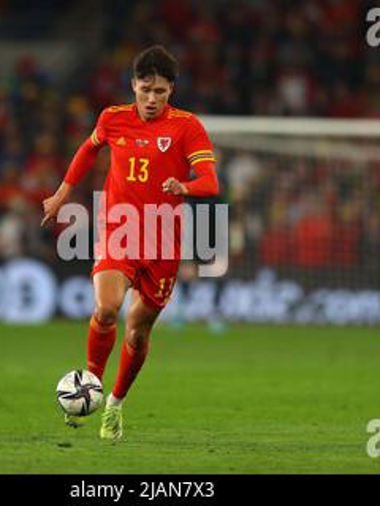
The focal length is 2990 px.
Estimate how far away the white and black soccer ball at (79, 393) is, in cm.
1923.4
